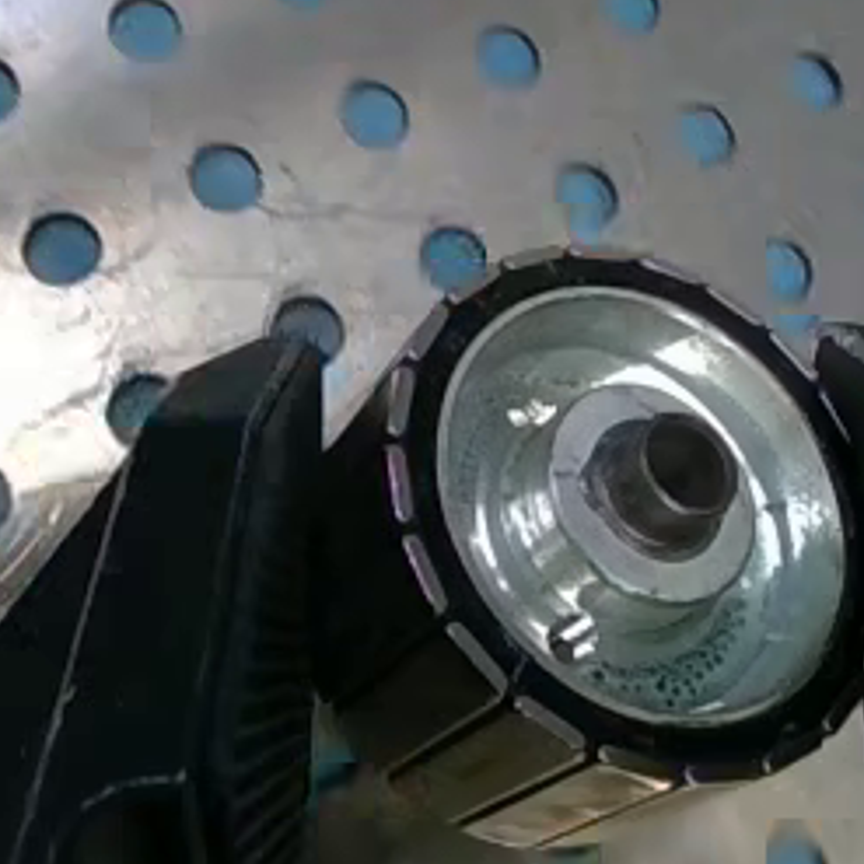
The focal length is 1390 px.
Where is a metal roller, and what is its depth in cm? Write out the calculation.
Pixel: (589, 571)
Endpoints: (487, 280), (654, 796)
Span in pixels = √((654 − 487)² + (796 − 280)²) = 542 px
True span ≈ 3.6 cm
Depth = focal length × true span / span in pixels = 1390 × 3.6 / 542 = 9.2 cm
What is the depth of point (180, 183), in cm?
12.2
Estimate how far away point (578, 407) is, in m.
0.094
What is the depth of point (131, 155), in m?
0.121
